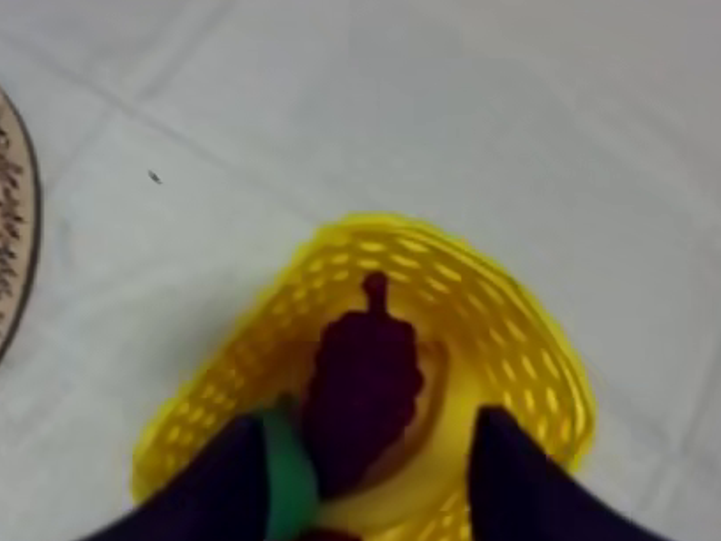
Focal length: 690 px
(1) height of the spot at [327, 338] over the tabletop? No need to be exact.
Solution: 3 cm
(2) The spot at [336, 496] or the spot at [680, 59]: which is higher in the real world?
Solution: the spot at [680, 59]
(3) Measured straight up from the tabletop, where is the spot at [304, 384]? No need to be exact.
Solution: 2 cm
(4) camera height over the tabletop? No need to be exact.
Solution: 41 cm
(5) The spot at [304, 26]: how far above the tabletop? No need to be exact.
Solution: 0 cm
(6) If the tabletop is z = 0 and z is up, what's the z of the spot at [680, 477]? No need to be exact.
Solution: 0 cm
